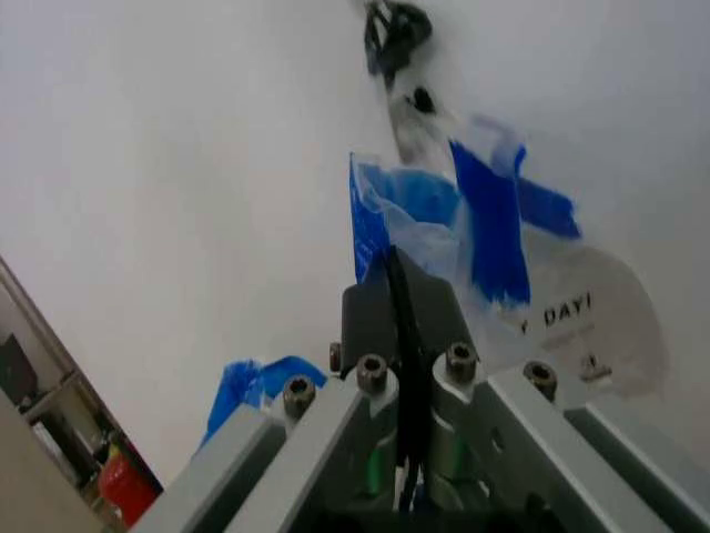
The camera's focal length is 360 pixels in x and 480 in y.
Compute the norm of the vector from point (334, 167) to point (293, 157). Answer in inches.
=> Around 2.1 in, point to point.
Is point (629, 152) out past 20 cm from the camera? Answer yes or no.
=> yes
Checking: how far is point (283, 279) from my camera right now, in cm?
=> Maybe 50.9 cm.
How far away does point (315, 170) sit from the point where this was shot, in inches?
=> Roughly 17.5 in.
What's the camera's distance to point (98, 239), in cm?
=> It's 59.9 cm away.
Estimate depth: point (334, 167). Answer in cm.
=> It's 43.5 cm away.
